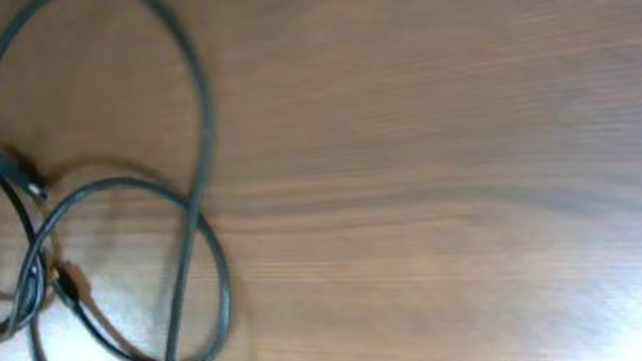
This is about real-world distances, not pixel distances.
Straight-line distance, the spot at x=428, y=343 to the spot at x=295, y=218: 94 mm.
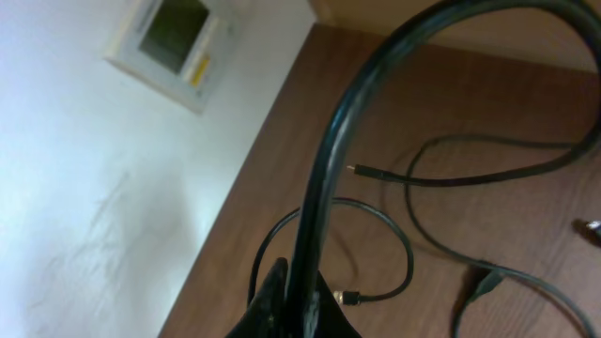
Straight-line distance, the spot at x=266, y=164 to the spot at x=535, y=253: 362 mm.
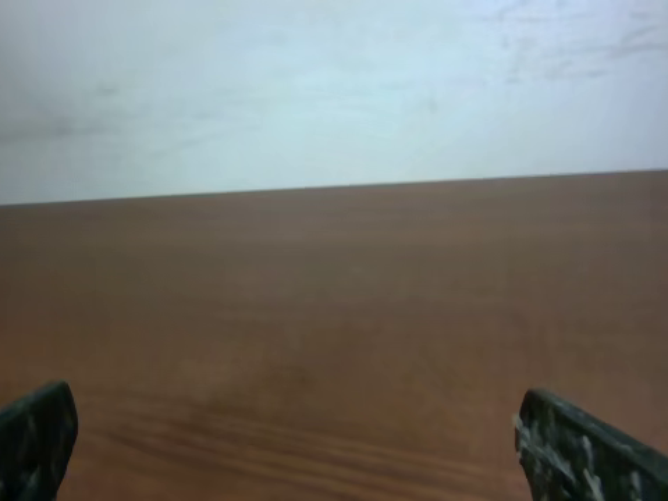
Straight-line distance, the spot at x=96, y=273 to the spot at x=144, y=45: 312 mm.
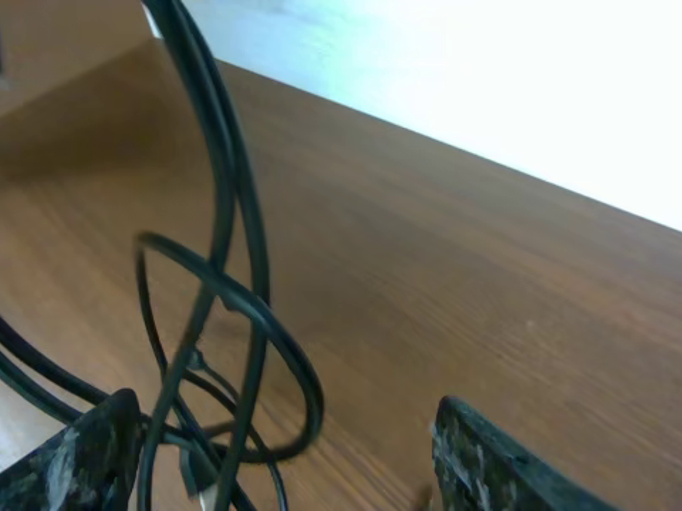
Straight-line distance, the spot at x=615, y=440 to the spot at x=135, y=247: 504 mm.
